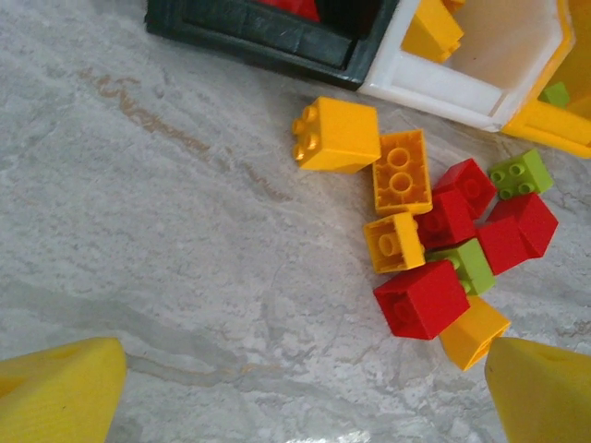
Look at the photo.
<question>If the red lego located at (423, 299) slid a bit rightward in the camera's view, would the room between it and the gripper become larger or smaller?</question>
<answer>larger</answer>
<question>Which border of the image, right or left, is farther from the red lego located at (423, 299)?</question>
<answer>left</answer>
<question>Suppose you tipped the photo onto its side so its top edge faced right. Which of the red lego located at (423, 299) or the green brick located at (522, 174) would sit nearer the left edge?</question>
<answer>the red lego</answer>
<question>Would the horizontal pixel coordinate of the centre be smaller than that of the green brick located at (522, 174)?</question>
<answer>yes</answer>
